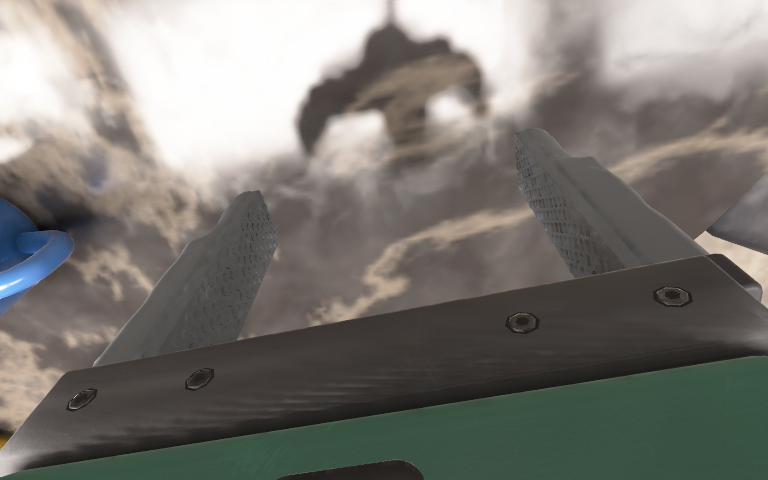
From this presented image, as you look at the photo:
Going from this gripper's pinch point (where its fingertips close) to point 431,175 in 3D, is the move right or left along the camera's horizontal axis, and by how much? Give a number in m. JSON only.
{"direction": "right", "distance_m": 0.022}

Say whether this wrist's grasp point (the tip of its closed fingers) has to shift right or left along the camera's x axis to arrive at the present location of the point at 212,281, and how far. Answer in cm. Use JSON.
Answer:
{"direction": "left", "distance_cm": 5.1}

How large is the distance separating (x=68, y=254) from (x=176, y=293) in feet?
0.470

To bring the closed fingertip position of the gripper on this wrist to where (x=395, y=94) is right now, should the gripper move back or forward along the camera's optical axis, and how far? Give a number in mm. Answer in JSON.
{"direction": "forward", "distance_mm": 39}

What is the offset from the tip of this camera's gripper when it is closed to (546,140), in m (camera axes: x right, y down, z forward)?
(0.052, -0.013, -0.028)

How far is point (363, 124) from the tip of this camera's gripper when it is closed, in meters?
0.060

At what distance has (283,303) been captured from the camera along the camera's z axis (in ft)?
0.932

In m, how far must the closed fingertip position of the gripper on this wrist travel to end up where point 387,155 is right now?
0.058

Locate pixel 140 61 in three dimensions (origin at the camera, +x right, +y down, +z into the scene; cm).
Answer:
(-11.3, -8.3, 21.7)

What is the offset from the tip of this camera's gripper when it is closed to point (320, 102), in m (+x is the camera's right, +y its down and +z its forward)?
(-0.033, -0.046, 0.041)

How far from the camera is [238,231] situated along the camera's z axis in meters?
0.158

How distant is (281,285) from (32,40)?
0.167 meters

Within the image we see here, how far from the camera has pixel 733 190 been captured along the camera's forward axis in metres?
0.245

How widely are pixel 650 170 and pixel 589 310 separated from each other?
0.687 ft

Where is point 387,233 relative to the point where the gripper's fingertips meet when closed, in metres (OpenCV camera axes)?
(0.000, 0.016, 0.075)

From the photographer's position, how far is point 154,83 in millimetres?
222

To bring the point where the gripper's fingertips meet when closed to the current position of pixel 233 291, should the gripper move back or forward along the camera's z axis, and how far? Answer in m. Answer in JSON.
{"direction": "back", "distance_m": 0.041}

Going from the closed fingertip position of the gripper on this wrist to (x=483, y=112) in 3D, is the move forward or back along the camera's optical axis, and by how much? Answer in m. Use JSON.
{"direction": "forward", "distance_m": 0.042}

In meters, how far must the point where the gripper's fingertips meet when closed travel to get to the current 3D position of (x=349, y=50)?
0.075

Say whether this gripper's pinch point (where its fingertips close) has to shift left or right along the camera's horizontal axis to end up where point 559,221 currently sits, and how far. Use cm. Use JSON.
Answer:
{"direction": "right", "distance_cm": 4.8}
